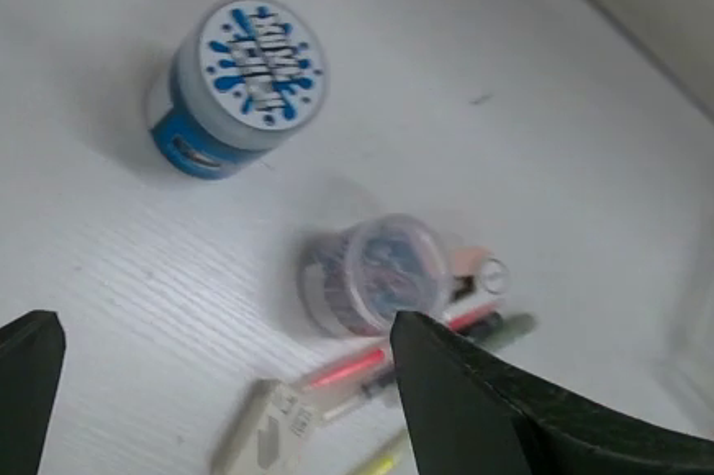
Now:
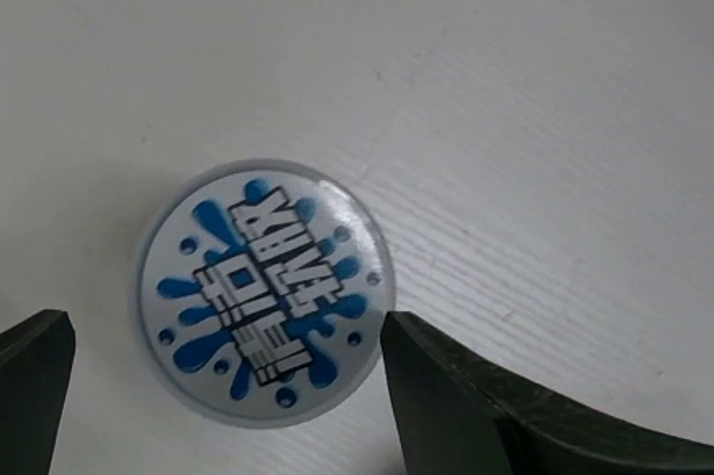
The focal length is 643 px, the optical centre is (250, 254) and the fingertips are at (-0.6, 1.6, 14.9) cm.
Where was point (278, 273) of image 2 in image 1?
[270, 56]
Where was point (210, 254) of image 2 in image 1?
[236, 35]
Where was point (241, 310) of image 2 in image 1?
[250, 68]
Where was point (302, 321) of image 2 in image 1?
[280, 84]
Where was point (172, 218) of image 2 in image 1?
[217, 13]
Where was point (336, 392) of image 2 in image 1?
[295, 126]
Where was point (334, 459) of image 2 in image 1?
[263, 236]
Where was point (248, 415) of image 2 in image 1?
[249, 125]
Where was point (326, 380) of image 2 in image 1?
[290, 118]
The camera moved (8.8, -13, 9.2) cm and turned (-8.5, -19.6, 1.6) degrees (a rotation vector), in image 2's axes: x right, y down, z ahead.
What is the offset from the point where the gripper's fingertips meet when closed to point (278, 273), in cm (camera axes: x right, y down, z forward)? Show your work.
Same point in image 1: (270, 56)
Lens distortion: small
With the camera's turn undone = (270, 56) rotated by (8.5, 19.6, -1.6) degrees = (503, -79)
Disparity in y = -79 - 273 = -352 px
Pixels from centre = -79 - 254 = -333 px
Depth = (focal length * move down - pixels from centre * move ahead) / disparity = (643 * (-13) - (-333) * 9.2) / (-352) = (-8359 - (-3063.6)) / (-352) = -5295.4 / (-352) = 15.0 cm
Right of the camera = (x - centre x) * depth / focal length = (278 - 250) * 15.0 / 643 = 0.7 cm
Down from the camera = (y - centre y) * depth / focal length = (273 - 254) * 15.0 / 643 = 0.4 cm
Offset = (right, down, depth) - fingertips = (0.7, 0.4, 15.0) - (-0.6, 1.6, 14.9) = (1.3, -1.2, 0.1) cm
Between the fingers? maybe
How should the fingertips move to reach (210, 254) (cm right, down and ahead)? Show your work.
Same point in image 1: (236, 35)
Lens distortion: small
With the camera's turn undone = (236, 35) rotated by (8.5, 19.6, -1.6) degrees = (462, -97)
Disparity in y = -97 - 254 = -351 px
Pixels from centre = -97 - 254 = -351 px
Depth = (focal length * move down - pixels from centre * move ahead) / disparity = (643 * (-13) - (-351) * 9.2) / (-351) = (-8359 - (-3229.2)) / (-351) = -5129.8 / (-351) = 14.6 cm
Right of the camera = (x - centre x) * depth / focal length = (210 - 250) * 14.6 / 643 = -0.9 cm
Down from the camera = (y - centre y) * depth / focal length = (254 - 254) * 14.6 / 643 = 0.0 cm
Offset = (right, down, depth) - fingertips = (-0.9, 0.0, 14.6) - (-0.6, 1.6, 14.9) = (-0.3, -1.6, -0.3) cm
Between the fingers? maybe
